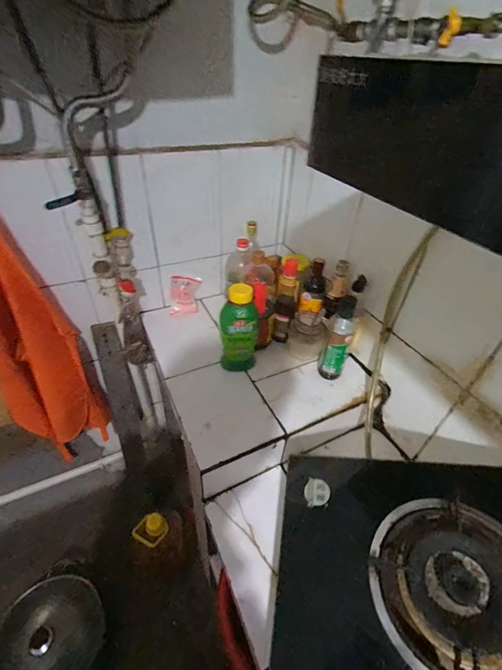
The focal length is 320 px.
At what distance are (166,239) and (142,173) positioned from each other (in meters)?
0.19

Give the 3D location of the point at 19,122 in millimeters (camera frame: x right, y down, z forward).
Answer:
(-438, -403, 611)

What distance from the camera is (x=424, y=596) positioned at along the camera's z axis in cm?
42.5

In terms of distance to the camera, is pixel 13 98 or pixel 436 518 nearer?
pixel 436 518

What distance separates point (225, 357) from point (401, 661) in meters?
0.63

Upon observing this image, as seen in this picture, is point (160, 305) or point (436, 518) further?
point (160, 305)

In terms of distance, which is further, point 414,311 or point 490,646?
point 414,311

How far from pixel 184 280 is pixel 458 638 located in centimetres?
99.5

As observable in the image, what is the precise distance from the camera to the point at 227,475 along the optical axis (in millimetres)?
729

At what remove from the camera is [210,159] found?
887 millimetres

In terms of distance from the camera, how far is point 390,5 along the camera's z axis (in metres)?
0.53

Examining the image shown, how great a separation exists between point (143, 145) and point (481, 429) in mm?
983

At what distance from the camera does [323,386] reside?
2.802 ft

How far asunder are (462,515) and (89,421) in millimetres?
1134

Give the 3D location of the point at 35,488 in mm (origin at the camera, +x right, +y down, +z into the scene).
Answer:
(-893, 636, 1339)

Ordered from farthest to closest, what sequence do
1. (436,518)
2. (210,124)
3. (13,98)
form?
(210,124) > (13,98) > (436,518)

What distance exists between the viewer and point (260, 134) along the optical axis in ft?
2.96

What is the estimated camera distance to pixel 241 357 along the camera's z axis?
2.795 feet

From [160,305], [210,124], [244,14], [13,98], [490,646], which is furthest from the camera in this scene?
[160,305]

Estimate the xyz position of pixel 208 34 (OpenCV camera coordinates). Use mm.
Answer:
(-93, -653, 701)

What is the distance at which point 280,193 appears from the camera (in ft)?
3.38

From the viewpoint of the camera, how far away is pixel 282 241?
3.718 feet

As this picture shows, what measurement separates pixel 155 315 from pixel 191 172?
44.7cm
